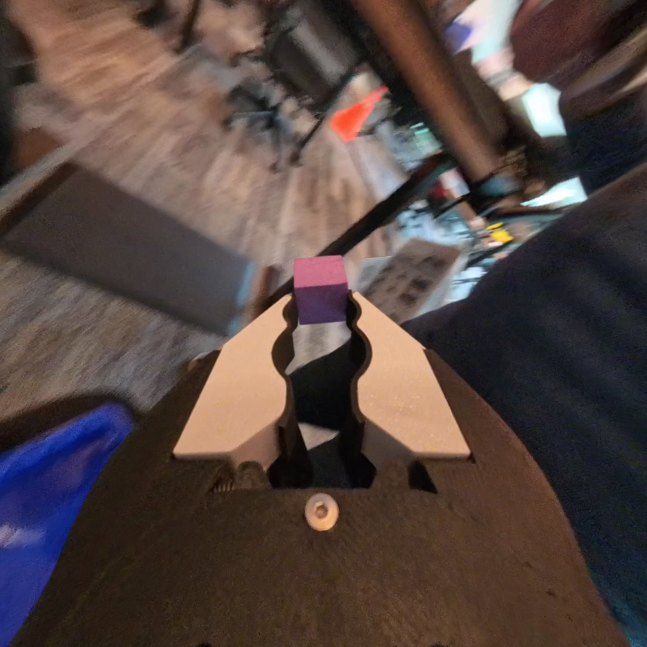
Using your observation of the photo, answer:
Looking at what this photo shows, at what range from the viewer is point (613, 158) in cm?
27.3

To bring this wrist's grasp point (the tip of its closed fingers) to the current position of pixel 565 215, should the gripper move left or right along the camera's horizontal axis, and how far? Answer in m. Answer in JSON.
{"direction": "right", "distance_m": 0.225}

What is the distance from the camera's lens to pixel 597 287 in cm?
20.3

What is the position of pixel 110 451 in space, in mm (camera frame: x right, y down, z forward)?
(-312, 187, 397)

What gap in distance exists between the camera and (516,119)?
51.1 cm

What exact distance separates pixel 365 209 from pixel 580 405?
303.8cm

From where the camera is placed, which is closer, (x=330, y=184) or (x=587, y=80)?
(x=587, y=80)

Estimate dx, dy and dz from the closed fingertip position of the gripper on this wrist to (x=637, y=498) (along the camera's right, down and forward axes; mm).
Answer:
(200, 127, 21)

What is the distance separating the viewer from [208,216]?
1415 millimetres

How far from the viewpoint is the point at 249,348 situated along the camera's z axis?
0.094 metres

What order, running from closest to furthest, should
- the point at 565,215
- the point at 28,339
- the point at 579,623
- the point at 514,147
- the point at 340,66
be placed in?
the point at 579,623 < the point at 565,215 < the point at 514,147 < the point at 28,339 < the point at 340,66

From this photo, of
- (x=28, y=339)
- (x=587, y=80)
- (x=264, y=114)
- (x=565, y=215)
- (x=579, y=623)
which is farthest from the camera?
(x=264, y=114)

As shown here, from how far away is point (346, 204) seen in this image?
2655mm

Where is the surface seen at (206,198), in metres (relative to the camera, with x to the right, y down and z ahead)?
(-0.630, -0.672, 1.457)

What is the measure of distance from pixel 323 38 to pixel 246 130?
763mm

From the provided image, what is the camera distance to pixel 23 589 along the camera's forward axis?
322 millimetres

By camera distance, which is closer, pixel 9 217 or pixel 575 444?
pixel 575 444

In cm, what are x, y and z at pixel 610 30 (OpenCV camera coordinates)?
(18.4, -18.8, 17.4)

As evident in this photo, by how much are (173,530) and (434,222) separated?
4.420 metres

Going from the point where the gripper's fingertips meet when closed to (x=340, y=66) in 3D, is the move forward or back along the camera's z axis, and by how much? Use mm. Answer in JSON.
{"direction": "forward", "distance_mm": 1445}

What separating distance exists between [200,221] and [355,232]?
83.8 centimetres

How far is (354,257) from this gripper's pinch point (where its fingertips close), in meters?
2.223

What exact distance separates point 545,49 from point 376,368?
0.894 ft

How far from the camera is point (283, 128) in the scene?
2.280m

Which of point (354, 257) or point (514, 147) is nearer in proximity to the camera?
point (514, 147)

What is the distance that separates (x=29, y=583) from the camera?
32.6 centimetres

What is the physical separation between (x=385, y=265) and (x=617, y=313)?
2.729ft
